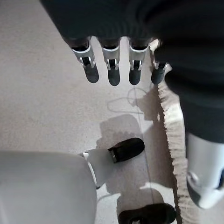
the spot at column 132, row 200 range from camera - 20.0 inches
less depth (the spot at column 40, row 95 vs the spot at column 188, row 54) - the spot at column 188, row 54
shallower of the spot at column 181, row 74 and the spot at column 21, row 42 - the spot at column 181, row 74
